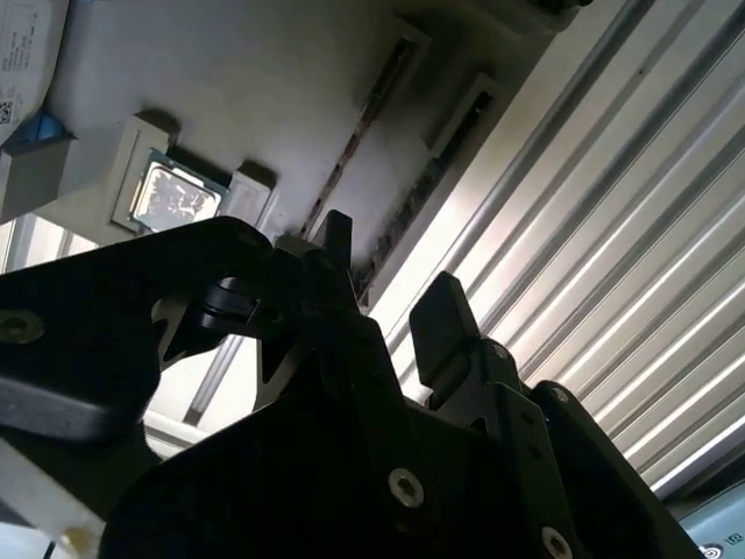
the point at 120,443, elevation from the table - 16 centimeters.
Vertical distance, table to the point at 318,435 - 16 centimeters.
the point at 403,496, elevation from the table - 17 centimeters.
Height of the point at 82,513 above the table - 17 centimeters.
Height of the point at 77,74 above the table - 0 centimeters.
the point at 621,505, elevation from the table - 16 centimeters.
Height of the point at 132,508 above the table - 17 centimeters.
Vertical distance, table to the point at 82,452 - 17 centimeters.
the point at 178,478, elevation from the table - 17 centimeters.
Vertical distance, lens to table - 21 centimeters.
